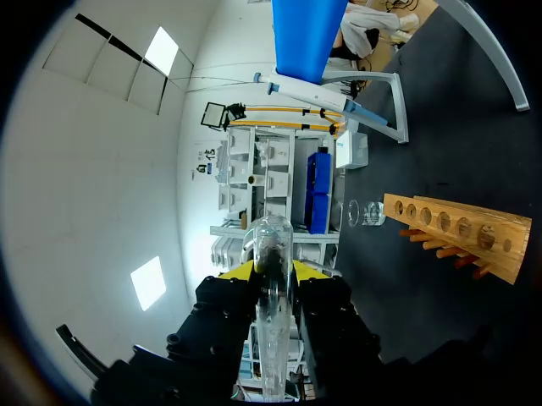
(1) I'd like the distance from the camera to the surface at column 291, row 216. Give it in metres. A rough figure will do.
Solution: 2.40
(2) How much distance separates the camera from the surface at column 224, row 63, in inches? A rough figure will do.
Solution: 87
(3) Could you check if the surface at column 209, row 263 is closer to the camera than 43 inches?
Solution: no
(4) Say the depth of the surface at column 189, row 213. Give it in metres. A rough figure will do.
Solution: 2.49
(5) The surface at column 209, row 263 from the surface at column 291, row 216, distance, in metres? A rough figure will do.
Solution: 1.50
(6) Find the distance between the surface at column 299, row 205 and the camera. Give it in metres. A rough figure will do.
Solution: 2.38
